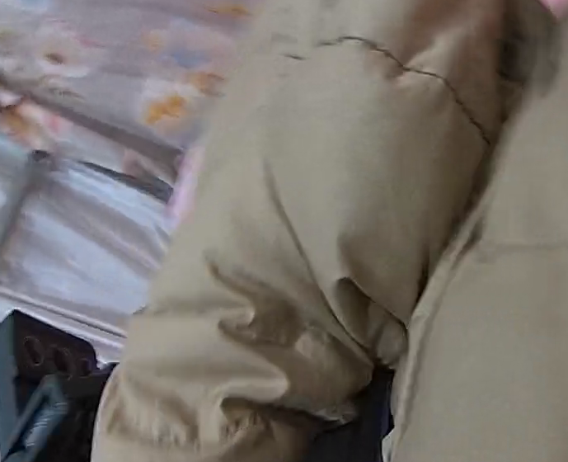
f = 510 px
Could you tell me how far apart the point at x=96, y=103 and the point at x=73, y=193 really are? -> Close to 0.18 m.
how far is the point at x=388, y=241 from the point at x=206, y=16 in real life -> Estimated: 0.78 m.
what depth is the point at x=73, y=193 at -> 0.98 m from the camera.
